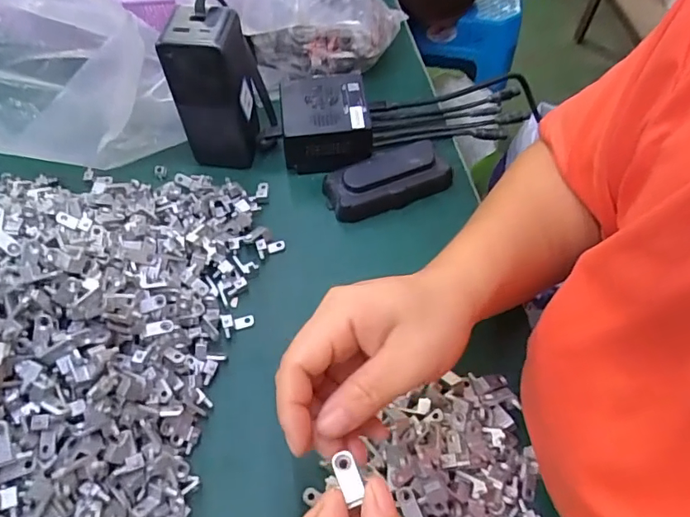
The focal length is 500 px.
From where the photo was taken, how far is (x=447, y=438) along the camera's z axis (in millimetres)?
311

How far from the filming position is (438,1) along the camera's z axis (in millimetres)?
845

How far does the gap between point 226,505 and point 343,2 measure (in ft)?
1.37

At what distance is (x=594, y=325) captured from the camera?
0.24 meters

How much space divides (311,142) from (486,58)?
0.68 meters

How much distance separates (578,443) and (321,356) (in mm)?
131

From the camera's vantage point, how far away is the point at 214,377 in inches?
13.76

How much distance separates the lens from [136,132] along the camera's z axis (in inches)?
17.32

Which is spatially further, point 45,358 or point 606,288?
point 45,358

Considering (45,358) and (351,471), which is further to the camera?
(45,358)

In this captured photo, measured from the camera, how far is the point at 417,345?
0.24 metres

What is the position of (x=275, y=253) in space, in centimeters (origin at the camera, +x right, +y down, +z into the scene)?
(-5.8, -0.4, 40.8)

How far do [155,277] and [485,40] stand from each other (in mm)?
812

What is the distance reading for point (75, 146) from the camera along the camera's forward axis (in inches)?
15.63

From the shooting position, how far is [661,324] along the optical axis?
0.21 meters

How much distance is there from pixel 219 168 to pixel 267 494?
11.22 inches

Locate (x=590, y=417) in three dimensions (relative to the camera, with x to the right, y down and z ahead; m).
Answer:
(0.114, 0.074, 0.241)

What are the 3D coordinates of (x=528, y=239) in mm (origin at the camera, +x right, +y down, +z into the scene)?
(112, -11, 316)

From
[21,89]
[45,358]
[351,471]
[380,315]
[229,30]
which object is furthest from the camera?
[21,89]

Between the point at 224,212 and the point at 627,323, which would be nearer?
the point at 627,323

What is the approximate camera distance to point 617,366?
229mm

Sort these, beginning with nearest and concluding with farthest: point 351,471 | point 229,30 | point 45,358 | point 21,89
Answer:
1. point 351,471
2. point 45,358
3. point 229,30
4. point 21,89
